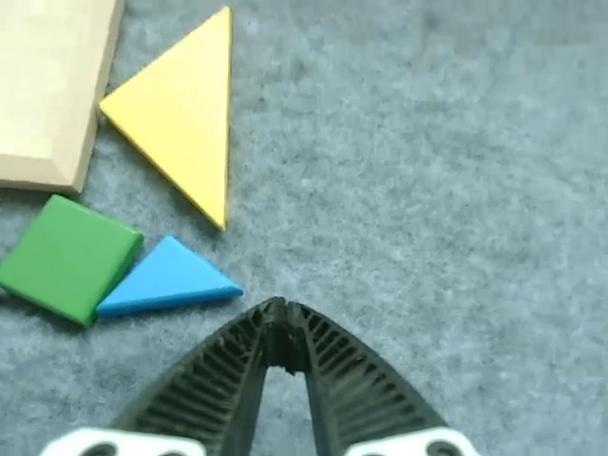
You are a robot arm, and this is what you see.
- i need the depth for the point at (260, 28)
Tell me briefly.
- Maybe 19.0 cm.
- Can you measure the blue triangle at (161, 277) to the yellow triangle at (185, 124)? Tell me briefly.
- approx 5.9 cm
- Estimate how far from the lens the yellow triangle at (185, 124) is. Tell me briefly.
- Looks like 16.3 cm.
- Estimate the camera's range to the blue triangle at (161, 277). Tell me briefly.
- Its depth is about 14.6 cm.
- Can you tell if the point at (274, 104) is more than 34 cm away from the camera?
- No
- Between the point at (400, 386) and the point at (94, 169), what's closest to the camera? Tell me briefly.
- The point at (400, 386).
